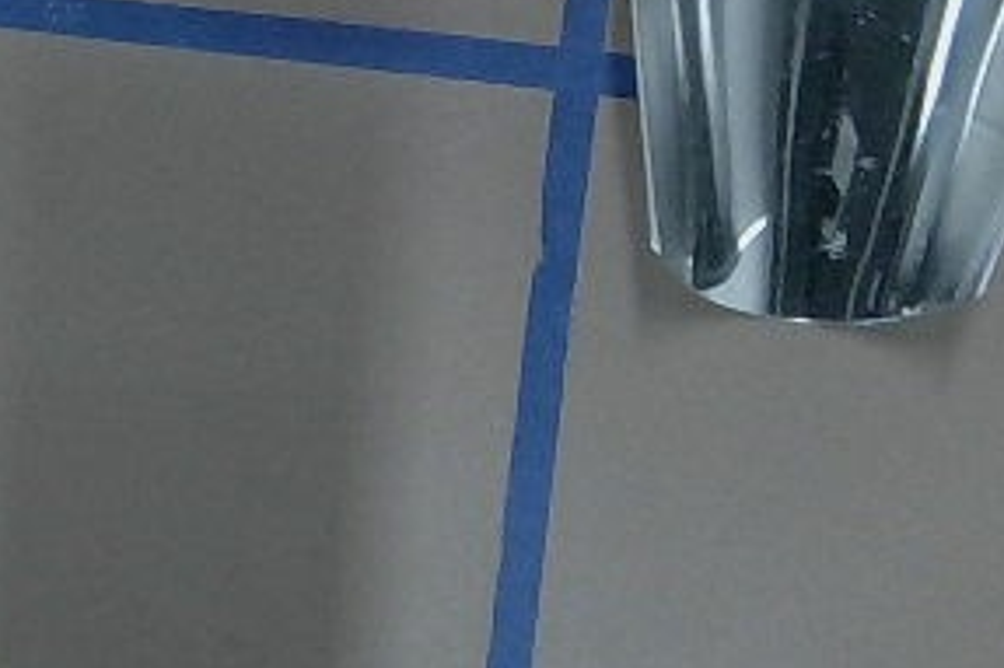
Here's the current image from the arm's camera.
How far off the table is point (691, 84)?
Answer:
24 mm
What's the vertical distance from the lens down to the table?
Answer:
370 mm
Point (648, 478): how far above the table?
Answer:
0 mm
